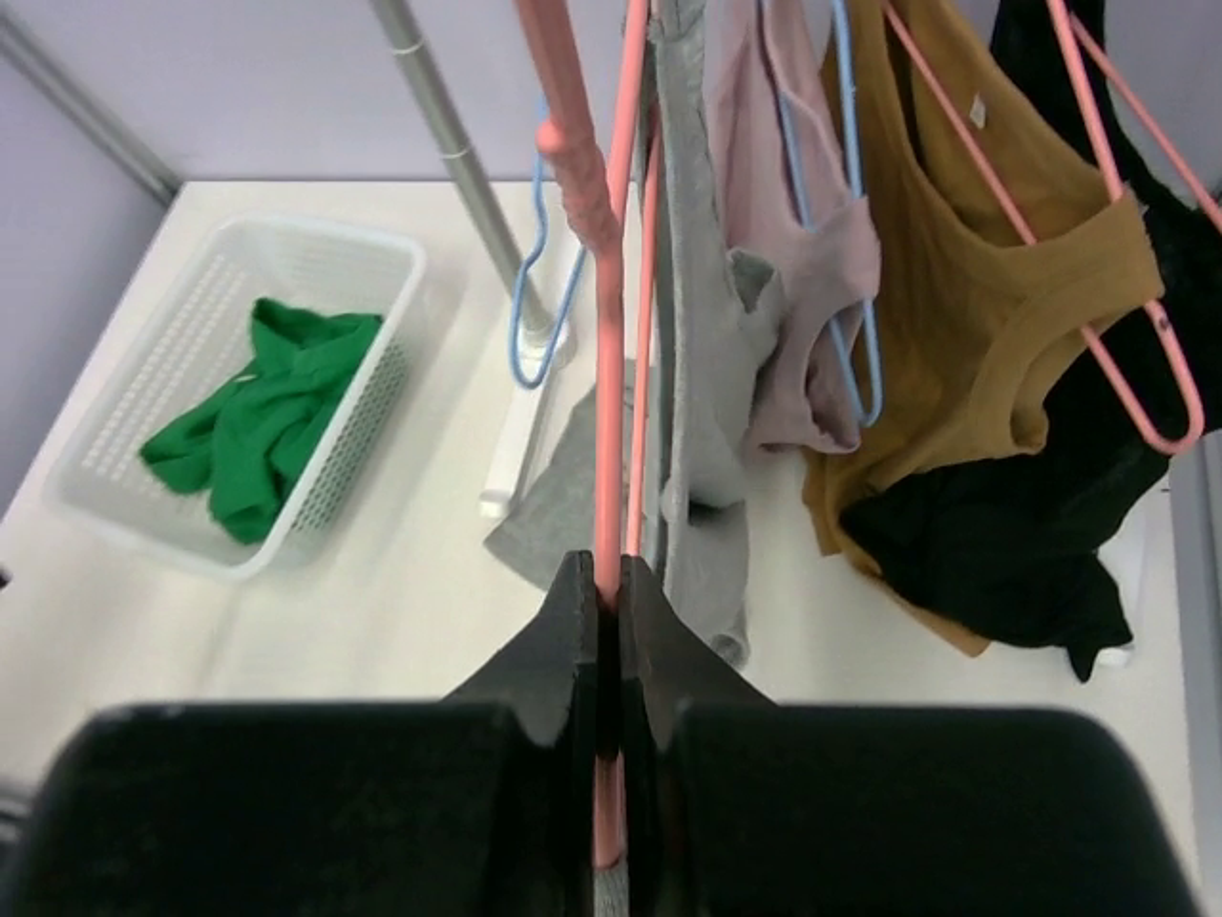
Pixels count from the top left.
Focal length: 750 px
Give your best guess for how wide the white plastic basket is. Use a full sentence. The width across the white plastic basket works out to 25.3 cm.
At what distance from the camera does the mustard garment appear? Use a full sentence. Relative to the camera, the mustard garment sits at a depth of 39.8 cm.
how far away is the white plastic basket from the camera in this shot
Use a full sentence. The white plastic basket has a depth from the camera of 76.9 cm.
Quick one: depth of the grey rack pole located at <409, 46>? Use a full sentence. The depth of the grey rack pole located at <409, 46> is 43.7 cm.
